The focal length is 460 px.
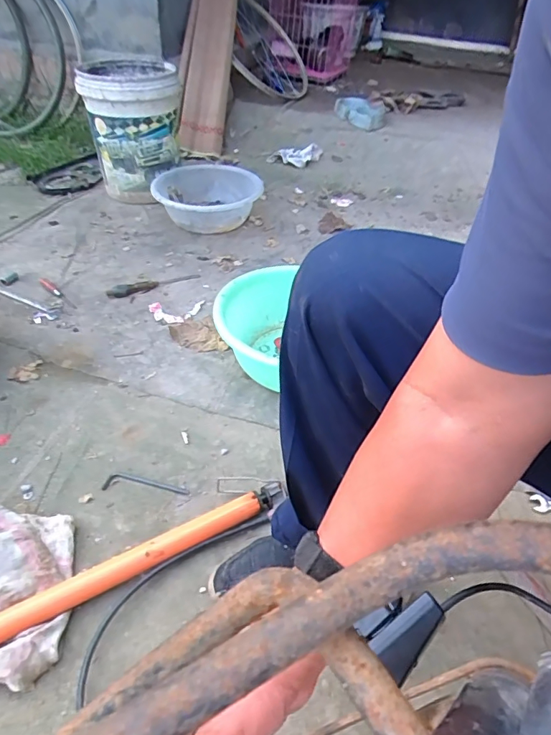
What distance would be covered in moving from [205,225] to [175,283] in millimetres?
277

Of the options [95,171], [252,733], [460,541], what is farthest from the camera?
[95,171]

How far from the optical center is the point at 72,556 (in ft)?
2.064

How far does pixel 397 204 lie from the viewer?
159.6 cm

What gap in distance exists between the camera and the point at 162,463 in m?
0.774

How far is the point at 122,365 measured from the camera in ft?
3.126

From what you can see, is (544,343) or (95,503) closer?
(544,343)

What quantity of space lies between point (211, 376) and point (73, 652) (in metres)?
0.540

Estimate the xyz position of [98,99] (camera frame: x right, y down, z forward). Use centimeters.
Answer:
(-50.3, -76.3, 129.7)

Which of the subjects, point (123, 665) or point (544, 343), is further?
point (123, 665)

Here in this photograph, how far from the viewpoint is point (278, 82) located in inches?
79.52

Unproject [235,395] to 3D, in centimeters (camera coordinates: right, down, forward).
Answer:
(-8.0, 5.7, 91.6)

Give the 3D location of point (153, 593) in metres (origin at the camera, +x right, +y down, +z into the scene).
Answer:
(-0.164, 0.304, 0.611)

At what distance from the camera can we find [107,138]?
1.358 m

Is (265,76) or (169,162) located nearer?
(169,162)

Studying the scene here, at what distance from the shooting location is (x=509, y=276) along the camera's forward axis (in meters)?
0.210

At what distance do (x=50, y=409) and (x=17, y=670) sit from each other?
44.0 cm

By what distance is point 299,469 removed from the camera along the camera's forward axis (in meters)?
0.470

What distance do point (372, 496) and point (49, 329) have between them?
930mm

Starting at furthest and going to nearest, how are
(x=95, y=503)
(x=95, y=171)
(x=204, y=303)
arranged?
(x=95, y=171) > (x=204, y=303) > (x=95, y=503)

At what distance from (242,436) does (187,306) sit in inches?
17.44

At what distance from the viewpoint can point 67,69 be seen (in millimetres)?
1883

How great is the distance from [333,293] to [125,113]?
1.257m
